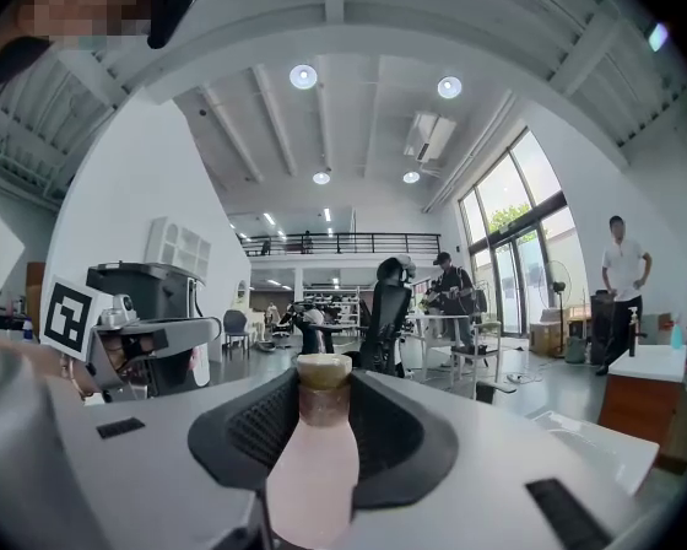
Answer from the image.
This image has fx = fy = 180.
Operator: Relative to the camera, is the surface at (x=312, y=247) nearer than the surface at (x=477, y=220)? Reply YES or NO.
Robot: NO
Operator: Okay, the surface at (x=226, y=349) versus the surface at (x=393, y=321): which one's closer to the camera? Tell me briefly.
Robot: It's the surface at (x=393, y=321).
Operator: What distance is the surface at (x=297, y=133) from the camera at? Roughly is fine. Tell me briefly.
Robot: 497 centimetres, roughly.
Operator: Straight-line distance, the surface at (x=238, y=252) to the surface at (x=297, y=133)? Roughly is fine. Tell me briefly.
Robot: Close to 429 centimetres.
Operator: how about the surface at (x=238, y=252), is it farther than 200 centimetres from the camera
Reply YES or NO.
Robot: YES
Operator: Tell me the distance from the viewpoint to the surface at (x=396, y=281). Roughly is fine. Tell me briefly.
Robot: It's roughly 114 centimetres from the lens.
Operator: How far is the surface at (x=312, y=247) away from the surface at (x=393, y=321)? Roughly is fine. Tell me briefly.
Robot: Roughly 604 centimetres in a straight line.
